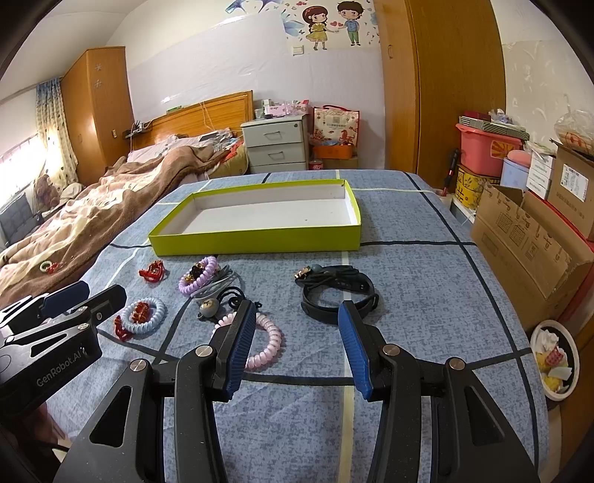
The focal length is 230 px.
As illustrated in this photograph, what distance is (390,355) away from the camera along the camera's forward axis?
72mm

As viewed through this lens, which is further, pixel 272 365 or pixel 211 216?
pixel 211 216

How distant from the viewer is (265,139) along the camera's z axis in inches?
52.22

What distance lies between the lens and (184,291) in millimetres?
212

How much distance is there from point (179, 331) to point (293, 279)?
0.121 m

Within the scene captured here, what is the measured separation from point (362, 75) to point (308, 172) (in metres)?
1.537

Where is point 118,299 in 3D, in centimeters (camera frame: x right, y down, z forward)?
(-13.0, 3.7, 12.9)

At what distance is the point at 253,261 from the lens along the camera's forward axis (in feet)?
0.833

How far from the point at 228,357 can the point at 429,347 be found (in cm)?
15.1

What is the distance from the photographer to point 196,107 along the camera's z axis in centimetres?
157.8

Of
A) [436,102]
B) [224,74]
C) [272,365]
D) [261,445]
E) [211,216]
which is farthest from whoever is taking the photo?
[224,74]

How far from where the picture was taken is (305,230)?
239mm

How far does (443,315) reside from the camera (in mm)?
165

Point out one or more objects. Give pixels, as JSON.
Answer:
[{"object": "black band", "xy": [339, 297]}]

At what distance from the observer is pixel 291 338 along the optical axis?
0.172 meters

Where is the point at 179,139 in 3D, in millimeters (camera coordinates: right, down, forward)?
(-1012, -962, 1638)

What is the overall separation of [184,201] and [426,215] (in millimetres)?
394

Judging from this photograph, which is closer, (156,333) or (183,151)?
(156,333)
